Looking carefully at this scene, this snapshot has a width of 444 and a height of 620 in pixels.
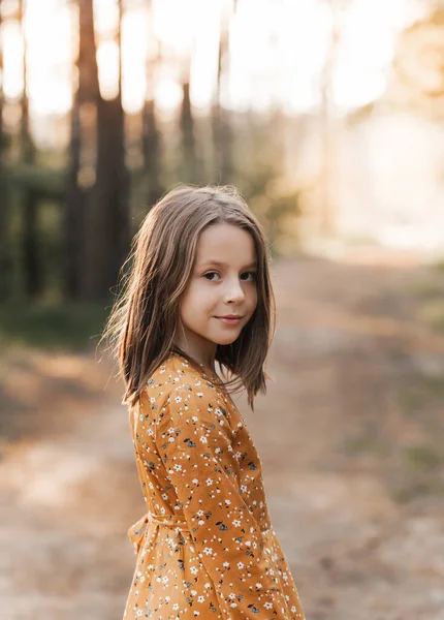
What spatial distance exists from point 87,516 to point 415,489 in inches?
98.2

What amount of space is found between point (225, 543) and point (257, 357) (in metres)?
0.49

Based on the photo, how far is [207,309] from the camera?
1980 mm

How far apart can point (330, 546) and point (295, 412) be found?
3.79 meters

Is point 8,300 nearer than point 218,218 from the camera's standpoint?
No

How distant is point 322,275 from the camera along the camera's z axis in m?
21.4

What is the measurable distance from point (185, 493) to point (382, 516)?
4.77 metres

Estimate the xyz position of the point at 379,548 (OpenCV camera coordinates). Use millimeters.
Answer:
(999, 1510, 5707)

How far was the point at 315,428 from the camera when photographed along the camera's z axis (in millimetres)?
8898

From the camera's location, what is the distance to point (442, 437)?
827 centimetres

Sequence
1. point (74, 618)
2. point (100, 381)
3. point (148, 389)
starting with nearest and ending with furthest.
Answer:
point (148, 389)
point (74, 618)
point (100, 381)

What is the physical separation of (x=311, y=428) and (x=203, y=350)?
6.98m

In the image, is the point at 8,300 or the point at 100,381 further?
the point at 8,300

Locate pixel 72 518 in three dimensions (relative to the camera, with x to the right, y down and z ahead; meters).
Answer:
(-1.05, 1.46, 6.31)

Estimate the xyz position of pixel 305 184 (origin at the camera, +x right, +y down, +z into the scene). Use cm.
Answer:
(275, -416, 2980)

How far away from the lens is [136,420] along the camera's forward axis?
1.96 m

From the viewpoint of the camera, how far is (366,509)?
6.49 m

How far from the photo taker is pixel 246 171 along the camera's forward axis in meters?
27.8

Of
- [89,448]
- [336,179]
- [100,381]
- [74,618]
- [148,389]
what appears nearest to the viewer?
[148,389]

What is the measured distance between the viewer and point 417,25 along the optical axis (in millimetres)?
10812

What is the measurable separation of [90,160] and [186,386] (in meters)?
15.2

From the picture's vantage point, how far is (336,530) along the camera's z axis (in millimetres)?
6082

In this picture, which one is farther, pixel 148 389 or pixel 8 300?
pixel 8 300
